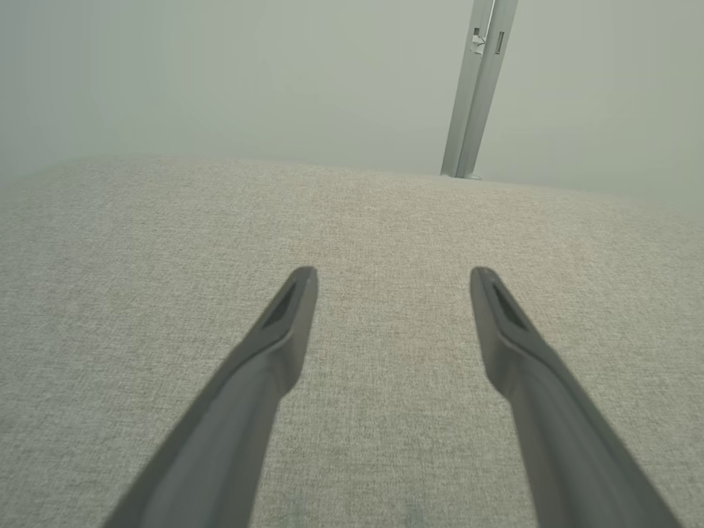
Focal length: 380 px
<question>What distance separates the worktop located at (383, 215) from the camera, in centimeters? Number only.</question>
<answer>33.5</answer>
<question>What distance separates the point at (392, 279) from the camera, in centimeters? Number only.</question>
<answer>26.4</answer>
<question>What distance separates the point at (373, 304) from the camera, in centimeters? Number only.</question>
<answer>24.3</answer>
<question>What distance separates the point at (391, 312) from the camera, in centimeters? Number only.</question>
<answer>24.0</answer>
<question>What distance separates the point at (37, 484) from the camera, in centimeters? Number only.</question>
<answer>16.0</answer>
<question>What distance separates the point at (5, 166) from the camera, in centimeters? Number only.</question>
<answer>79.5</answer>
